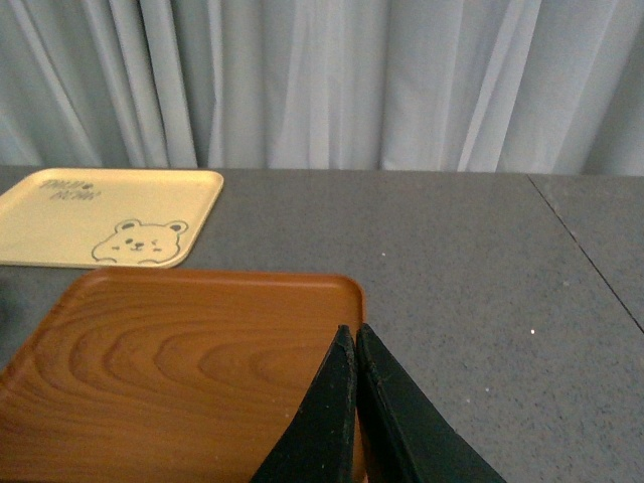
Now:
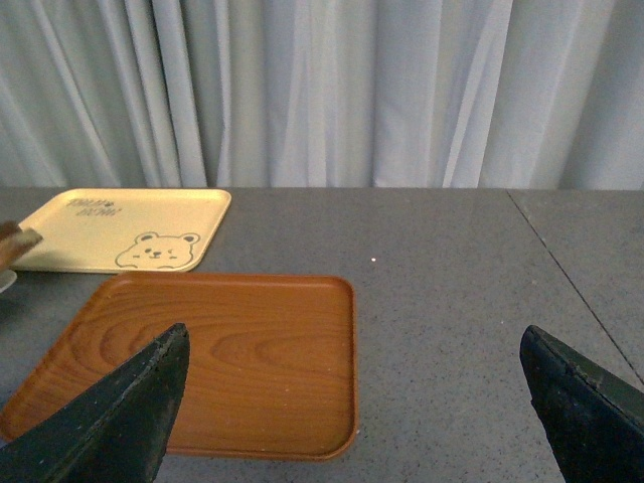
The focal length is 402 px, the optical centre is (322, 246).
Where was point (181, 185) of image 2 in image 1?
[168, 164]
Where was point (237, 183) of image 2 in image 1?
[231, 162]
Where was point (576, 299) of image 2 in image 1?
[614, 304]
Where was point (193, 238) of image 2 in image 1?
[181, 227]
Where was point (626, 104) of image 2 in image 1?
out of view
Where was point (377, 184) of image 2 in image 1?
[386, 166]
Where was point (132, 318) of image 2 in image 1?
[108, 323]
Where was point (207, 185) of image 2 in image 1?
[198, 165]
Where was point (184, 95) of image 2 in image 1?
[169, 63]
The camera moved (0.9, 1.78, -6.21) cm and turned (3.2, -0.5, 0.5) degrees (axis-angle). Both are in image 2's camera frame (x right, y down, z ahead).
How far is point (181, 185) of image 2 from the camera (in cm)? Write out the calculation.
Match in image 1: (168, 164)
Lens distortion: small
Corrected for the turn = (168, 164) rotated by (-3.2, 0.5, -0.5) degrees = (173, 189)
Parallax in x = 173 − 181 = -8 px, too small to triangulate
Depth ≈ 73.3 cm
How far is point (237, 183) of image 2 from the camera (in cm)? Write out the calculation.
Match in image 1: (231, 162)
Lens distortion: small
Corrected for the turn = (231, 162) rotated by (-3.2, 0.5, -0.5) degrees = (235, 186)
Parallax in y = 186 − 183 = 3 px, too small to triangulate
Depth ≈ 73.0 cm
